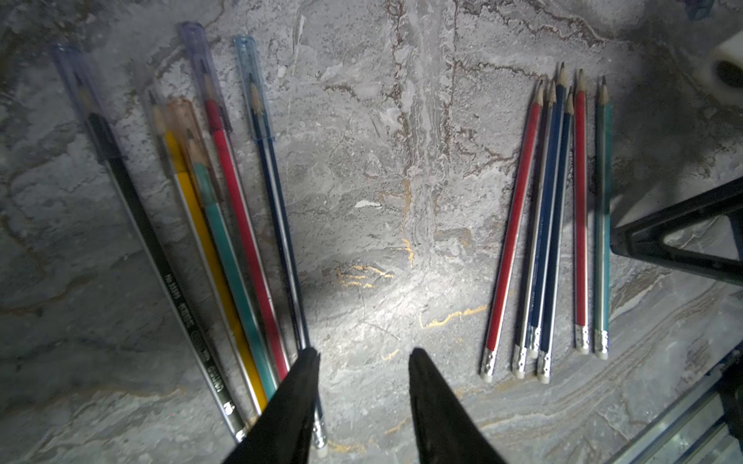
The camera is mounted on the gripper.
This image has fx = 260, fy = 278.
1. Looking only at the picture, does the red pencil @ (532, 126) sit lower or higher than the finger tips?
Higher
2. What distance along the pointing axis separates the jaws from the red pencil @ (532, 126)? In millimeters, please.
112 mm
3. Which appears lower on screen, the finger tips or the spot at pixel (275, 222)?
The finger tips
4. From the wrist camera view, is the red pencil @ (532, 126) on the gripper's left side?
No
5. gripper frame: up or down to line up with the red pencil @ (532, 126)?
Up
